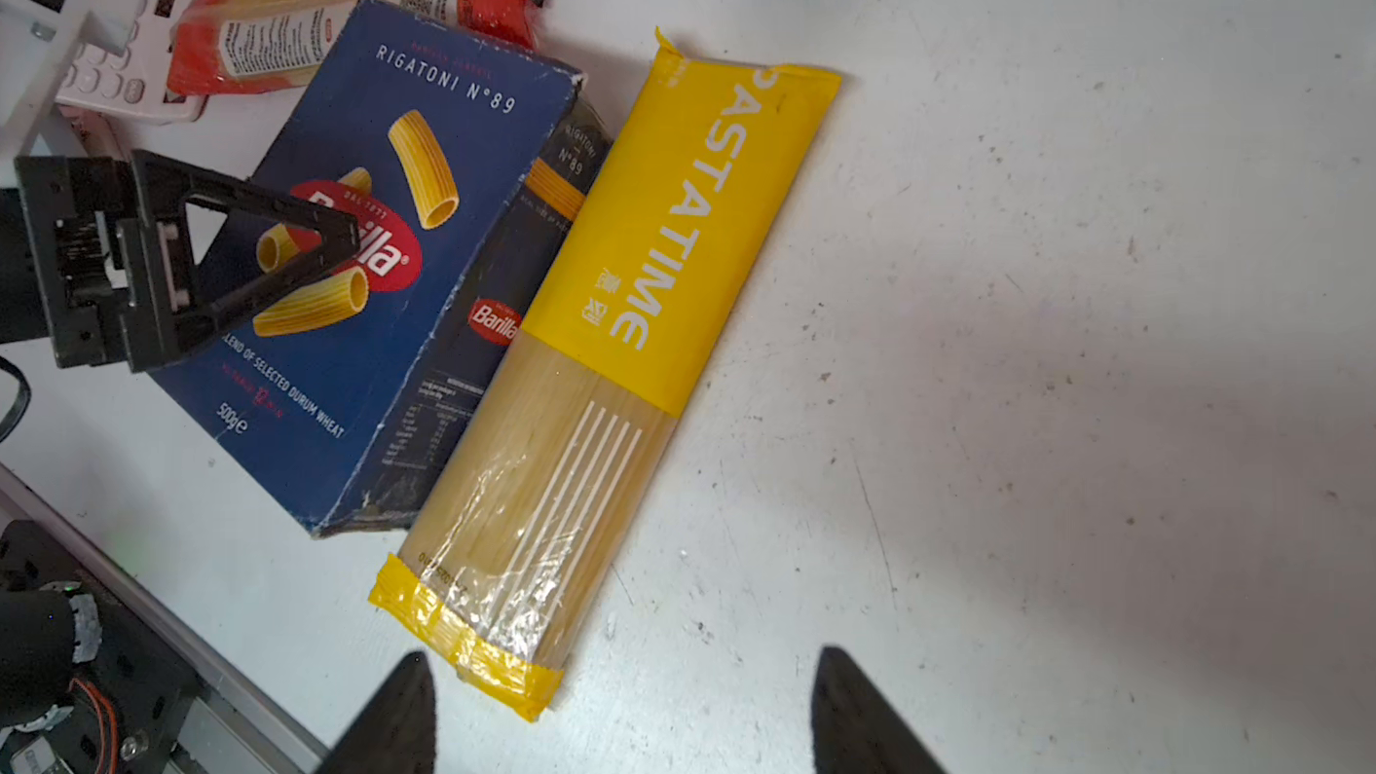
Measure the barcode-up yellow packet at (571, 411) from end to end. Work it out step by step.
Physical size ~ 26.1 cm
Edge pixels: (453, 663), (734, 65)
Apparent size = sqrt((734 - 453)**2 + (663 - 65)**2) = 661 px
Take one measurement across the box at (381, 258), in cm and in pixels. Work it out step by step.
Physical size ~ 19.6 cm
Edge pixels: (265, 486), (493, 40)
Apparent size = sqrt((493 - 265)**2 + (486 - 40)**2) = 501 px
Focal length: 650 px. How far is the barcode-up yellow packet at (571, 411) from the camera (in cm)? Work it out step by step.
Distance from the camera = focal length * physical size / apparent size = 650 * 26.1 / 661 = 25.7 cm
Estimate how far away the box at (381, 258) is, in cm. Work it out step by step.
Distance from the camera = focal length * physical size / apparent size = 650 * 19.6 / 501 = 25.4 cm
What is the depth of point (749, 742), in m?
0.236
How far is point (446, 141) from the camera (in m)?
0.280
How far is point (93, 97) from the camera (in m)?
0.465
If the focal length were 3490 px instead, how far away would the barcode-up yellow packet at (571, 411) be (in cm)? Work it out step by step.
Distance from the camera = focal length * physical size / apparent size = 3490 * 26.1 / 661 = 137.8 cm
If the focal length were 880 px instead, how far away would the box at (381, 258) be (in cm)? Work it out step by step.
Distance from the camera = focal length * physical size / apparent size = 880 * 19.6 / 501 = 34.4 cm
